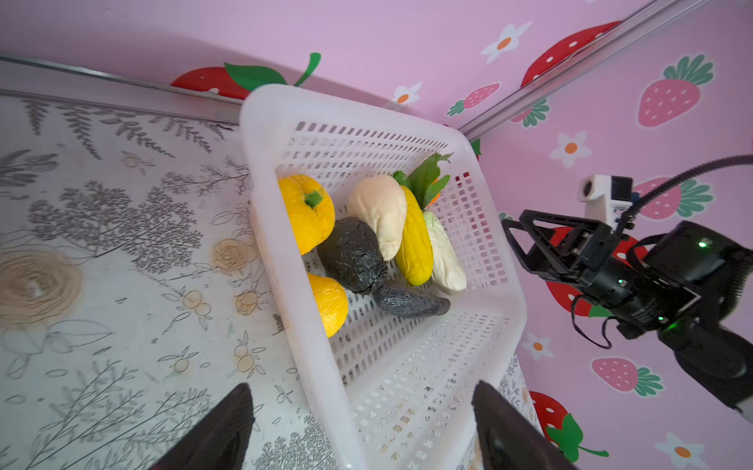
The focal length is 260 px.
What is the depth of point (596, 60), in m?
0.446
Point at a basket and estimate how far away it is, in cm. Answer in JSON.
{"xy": [390, 377], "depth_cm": 27.8}
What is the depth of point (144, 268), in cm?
18.2
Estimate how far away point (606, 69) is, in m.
0.452
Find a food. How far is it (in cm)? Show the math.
Position in the image: (310, 206)
Edge pixels: (299, 175), (320, 242)
Size in pixels = √((320 − 299)² + (242 − 175)²) = 70 px
Physical size ≈ 5.7 cm
Distance = focal length × physical size / size in pixels = 260 × 5.7 / 70 = 21.2 cm
